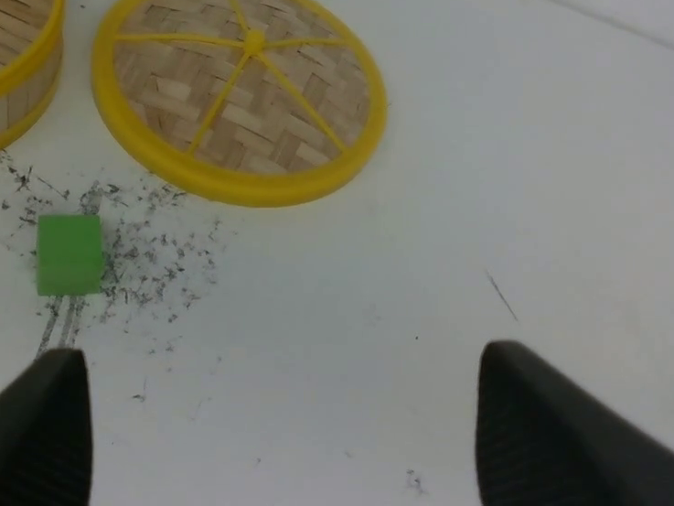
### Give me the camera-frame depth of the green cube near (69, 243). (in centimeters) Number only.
46.7

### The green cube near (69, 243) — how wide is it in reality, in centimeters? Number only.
3.6

